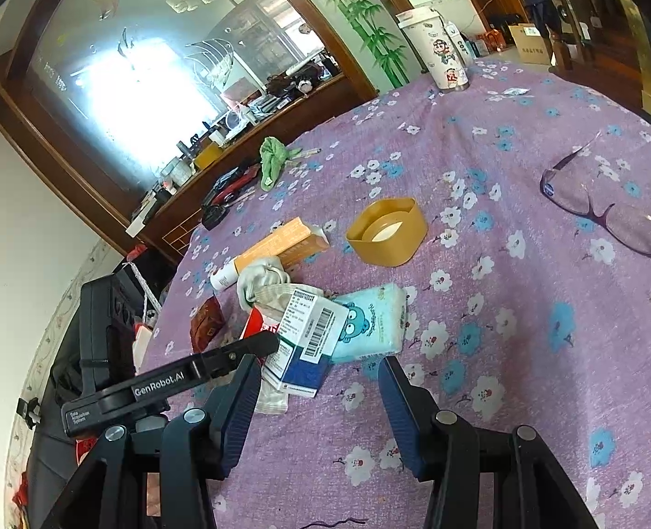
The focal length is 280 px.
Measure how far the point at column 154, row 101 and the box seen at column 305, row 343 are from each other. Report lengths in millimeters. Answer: Straight line: 1458mm.
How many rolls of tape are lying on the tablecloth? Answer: One roll
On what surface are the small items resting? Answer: They are resting on a table covered with a purple floral cloth.
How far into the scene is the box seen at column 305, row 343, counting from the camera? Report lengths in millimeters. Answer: About 194mm.
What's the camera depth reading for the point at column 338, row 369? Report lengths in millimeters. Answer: The camera is 213mm from the point at column 338, row 369.
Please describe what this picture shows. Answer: Black robotic grippers are positioned at a table with a floral cloth, on which lie a pile of small packages, a roll of tape, a pair of glasses and a patterned tumbler, with a large mirror behind.
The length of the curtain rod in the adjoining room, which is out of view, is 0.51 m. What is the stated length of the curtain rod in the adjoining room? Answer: 0.51 m
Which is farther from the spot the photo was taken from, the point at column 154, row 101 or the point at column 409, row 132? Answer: Farther: the point at column 154, row 101
